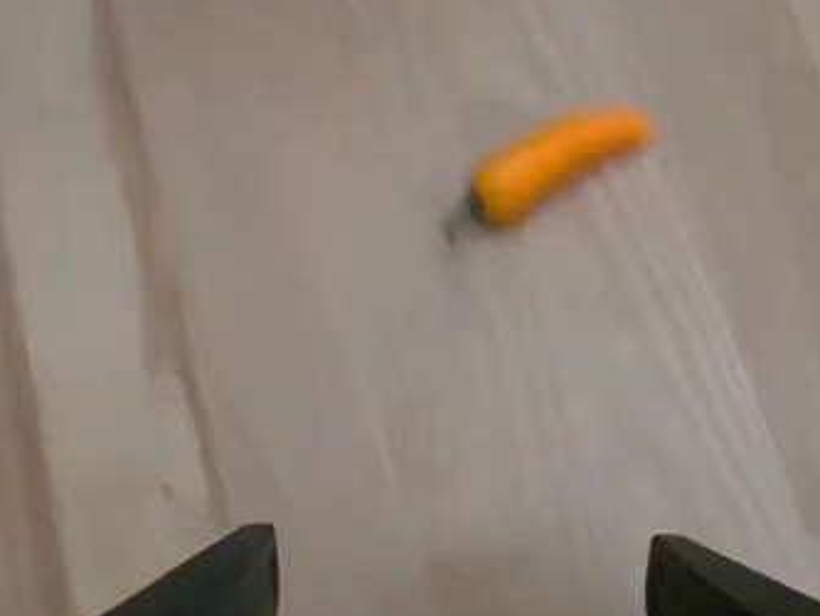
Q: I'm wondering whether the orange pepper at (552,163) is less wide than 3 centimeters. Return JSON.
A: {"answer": true}
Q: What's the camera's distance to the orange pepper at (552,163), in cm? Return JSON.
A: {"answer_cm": 20.7}
